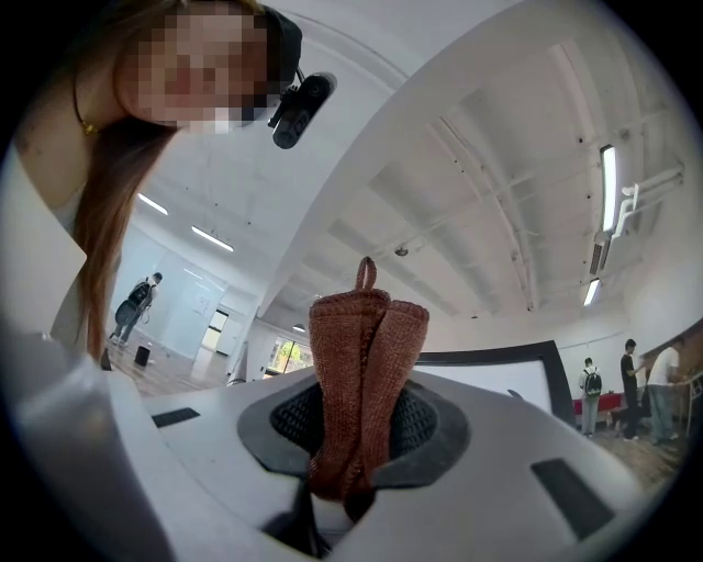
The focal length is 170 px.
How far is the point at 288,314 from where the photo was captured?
8.106 metres

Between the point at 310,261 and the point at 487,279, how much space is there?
187.02 inches

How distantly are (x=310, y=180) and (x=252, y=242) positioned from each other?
3.014 metres

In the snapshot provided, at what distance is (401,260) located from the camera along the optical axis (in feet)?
12.643

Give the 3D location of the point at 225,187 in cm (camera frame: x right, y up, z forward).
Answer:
(-300.2, 222.0, 290.9)

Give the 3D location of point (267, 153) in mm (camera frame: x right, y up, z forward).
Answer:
(-1529, 2250, 2217)

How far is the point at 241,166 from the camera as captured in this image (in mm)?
2457

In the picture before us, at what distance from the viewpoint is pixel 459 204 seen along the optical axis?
7.044 ft

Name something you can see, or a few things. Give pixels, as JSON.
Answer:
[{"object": "cloth", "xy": [361, 374]}]

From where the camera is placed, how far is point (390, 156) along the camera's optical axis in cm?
73.6

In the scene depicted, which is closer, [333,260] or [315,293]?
[333,260]

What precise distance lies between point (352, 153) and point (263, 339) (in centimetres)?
868.0

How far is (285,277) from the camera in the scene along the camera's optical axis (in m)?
2.428

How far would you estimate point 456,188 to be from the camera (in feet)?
6.388

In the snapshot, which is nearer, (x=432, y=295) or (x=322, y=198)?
(x=322, y=198)

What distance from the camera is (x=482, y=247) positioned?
8.625 ft

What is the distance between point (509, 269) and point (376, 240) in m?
2.996

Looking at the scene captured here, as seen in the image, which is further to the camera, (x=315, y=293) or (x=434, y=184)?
(x=315, y=293)
